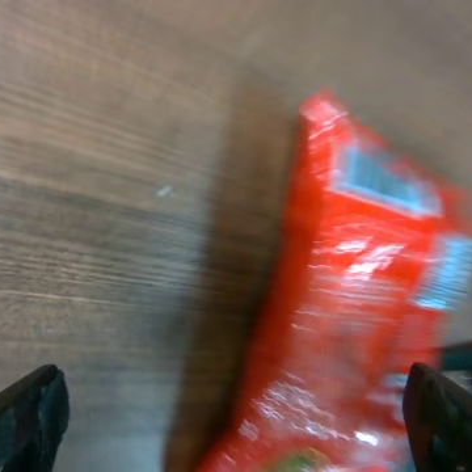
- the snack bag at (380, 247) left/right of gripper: right
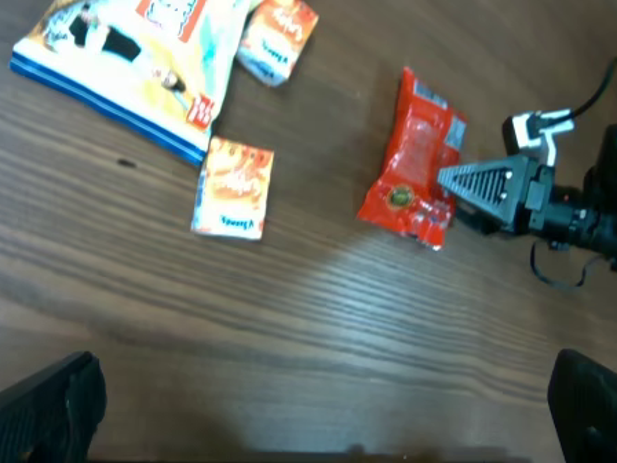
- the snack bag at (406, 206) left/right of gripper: right
